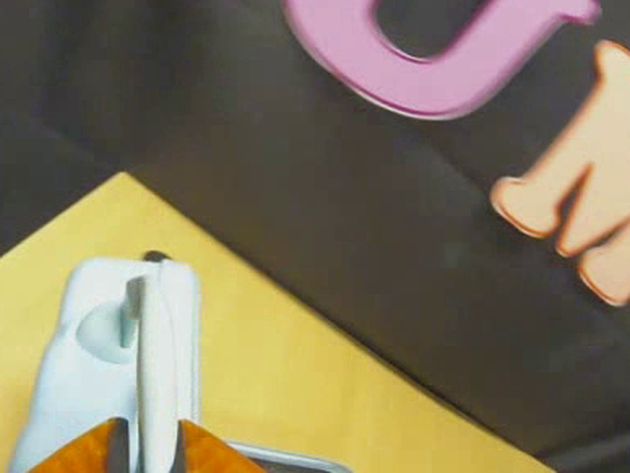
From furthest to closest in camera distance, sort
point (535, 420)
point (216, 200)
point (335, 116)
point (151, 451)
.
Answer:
point (535, 420) > point (216, 200) > point (335, 116) > point (151, 451)

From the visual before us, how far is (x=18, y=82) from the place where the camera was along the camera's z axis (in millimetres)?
599

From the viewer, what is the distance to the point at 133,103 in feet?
2.055

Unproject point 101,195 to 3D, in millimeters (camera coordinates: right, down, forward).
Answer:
(-276, -60, 632)

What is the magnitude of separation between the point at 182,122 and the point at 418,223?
33.5cm

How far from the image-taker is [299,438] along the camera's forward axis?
55.5cm

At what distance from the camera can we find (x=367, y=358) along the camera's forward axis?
0.766 m

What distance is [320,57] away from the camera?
555mm

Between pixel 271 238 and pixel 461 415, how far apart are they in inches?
19.21

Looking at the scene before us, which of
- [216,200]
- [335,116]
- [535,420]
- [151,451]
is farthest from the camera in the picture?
[535,420]

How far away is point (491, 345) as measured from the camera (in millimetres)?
754

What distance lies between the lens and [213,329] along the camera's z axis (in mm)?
595

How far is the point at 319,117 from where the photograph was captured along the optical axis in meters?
0.600

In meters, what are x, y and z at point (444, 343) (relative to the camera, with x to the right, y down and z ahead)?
(0.204, 0.181, 0.766)

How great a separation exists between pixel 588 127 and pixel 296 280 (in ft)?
1.522

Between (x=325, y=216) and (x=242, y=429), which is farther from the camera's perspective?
(x=325, y=216)

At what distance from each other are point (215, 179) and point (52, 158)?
0.257 m

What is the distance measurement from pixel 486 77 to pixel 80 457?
0.561m

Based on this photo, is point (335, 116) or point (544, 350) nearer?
point (335, 116)

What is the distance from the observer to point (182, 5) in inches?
21.25

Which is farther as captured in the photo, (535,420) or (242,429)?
(535,420)

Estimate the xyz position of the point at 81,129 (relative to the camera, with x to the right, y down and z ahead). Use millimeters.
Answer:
(-320, -172, 658)

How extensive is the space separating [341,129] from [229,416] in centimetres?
38.5
